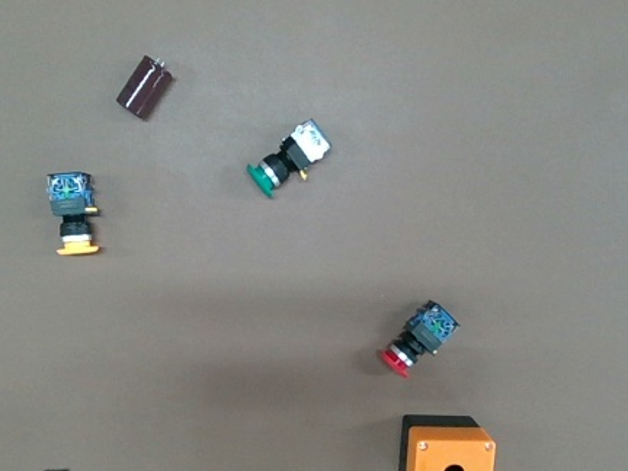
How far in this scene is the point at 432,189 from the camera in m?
0.58

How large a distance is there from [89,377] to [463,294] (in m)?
0.40

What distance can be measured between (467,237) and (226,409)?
1.009 feet

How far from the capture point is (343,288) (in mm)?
578

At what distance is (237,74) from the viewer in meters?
0.55

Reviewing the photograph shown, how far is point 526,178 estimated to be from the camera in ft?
1.91

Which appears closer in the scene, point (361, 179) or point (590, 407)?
point (361, 179)

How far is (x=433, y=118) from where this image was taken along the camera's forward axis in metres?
0.57

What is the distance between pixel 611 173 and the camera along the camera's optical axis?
588mm

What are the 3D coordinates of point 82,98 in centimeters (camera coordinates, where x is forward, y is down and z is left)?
(54.3, -13.3, 22.5)

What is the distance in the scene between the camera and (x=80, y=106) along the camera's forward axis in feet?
1.78

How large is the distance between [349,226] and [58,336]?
0.32m

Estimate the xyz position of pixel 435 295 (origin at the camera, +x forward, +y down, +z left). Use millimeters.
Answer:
(586, 63, -125)

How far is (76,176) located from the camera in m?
0.53

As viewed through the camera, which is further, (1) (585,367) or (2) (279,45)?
(1) (585,367)

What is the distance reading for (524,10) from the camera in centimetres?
56.8

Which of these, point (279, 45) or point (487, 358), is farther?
point (487, 358)

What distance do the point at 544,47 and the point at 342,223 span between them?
0.26 meters

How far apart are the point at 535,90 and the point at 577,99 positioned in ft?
0.14

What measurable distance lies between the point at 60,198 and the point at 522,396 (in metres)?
0.51

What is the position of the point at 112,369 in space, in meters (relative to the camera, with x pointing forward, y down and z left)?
(0.568, 0.141, 0.211)
